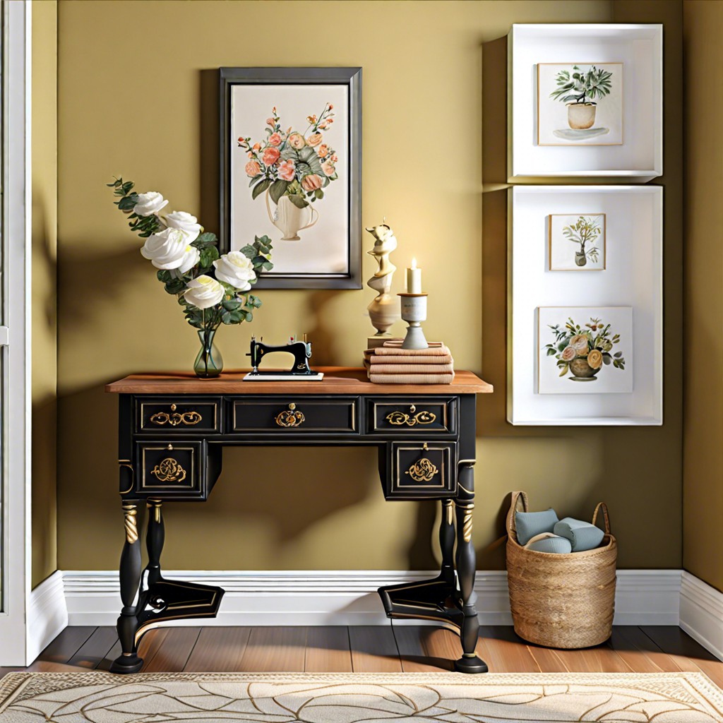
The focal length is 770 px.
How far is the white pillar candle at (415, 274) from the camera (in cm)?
255.3
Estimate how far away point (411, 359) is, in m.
2.44
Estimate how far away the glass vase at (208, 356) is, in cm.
261.5
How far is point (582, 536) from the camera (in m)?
2.71
